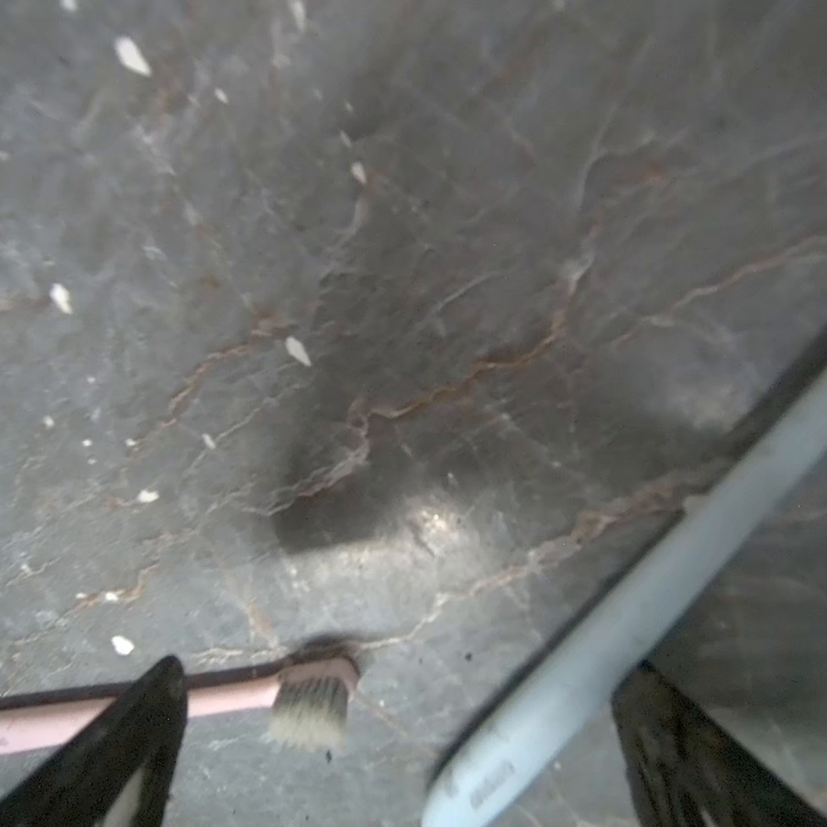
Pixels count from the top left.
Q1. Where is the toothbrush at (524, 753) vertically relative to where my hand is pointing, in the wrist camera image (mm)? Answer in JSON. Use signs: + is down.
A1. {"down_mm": 24}

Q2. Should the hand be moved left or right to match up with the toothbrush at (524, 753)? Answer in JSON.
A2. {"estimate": "right"}

